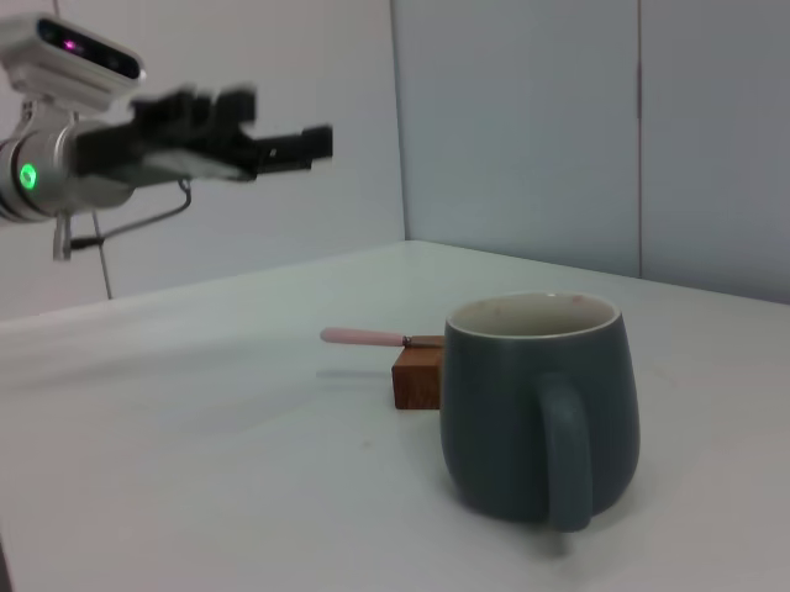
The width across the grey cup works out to 3.4 in.
